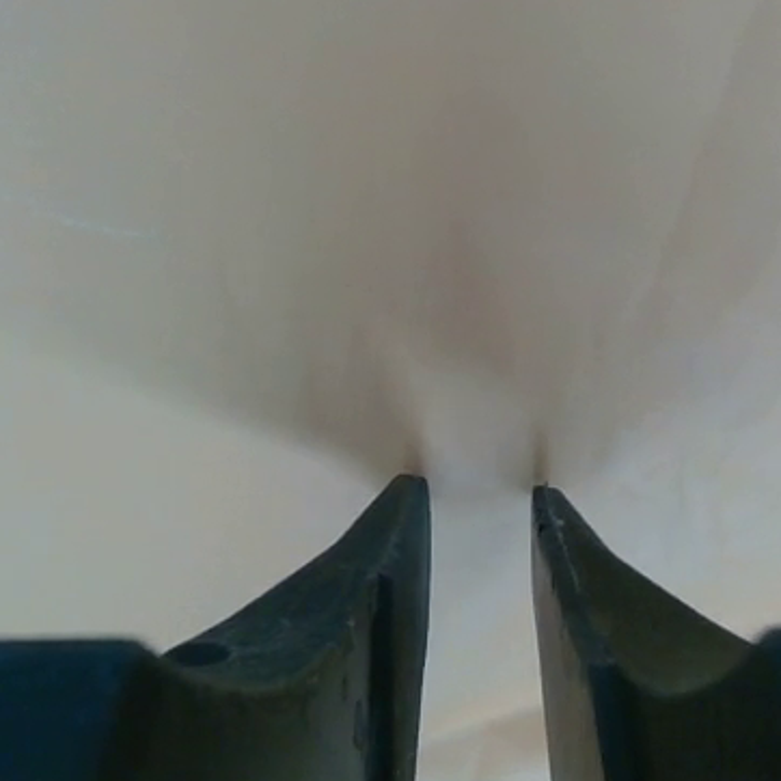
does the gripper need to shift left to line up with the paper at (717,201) no
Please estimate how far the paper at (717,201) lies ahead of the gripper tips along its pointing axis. 24 mm
